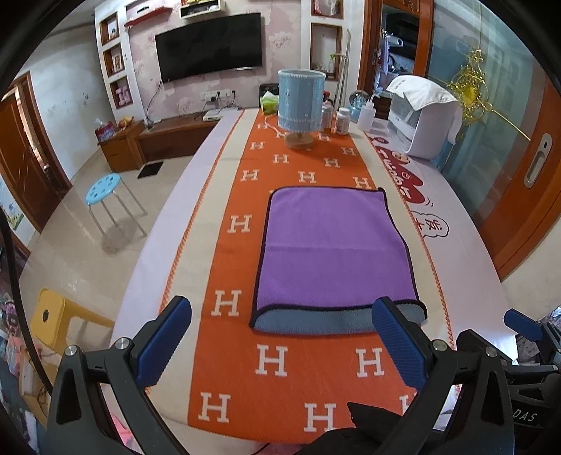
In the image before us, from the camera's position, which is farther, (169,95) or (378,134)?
(169,95)

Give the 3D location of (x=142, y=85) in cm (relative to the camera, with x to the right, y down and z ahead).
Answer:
(-156.4, -173.7, 161.7)

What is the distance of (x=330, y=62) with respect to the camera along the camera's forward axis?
1.552 metres

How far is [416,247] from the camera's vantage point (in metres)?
0.402

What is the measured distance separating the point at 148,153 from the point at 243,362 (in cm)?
251.5

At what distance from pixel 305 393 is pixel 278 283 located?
18.5cm

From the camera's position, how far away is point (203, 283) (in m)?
0.358

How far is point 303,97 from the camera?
495mm

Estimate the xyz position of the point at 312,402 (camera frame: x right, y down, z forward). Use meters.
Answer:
(0.047, 0.232, 0.235)

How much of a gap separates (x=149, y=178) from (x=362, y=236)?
7.140ft

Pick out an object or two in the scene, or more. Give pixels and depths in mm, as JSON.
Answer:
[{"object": "blue stool", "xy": [105, 189], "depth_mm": 1039}, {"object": "orange runner", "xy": [277, 363], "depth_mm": 274}, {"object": "blue-shaded lamp", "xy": [301, 105], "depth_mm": 515}, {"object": "white appliance", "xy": [424, 118], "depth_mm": 514}, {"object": "purple towel", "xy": [333, 245], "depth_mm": 405}]

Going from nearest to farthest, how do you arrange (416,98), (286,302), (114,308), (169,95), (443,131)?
(286,302), (416,98), (443,131), (114,308), (169,95)

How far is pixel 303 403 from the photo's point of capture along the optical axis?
234 millimetres

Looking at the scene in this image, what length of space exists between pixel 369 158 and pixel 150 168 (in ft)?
7.398

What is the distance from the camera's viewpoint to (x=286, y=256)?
39.0cm

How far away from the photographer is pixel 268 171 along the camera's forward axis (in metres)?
0.564

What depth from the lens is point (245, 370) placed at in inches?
10.50

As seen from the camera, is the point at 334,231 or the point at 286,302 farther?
the point at 334,231
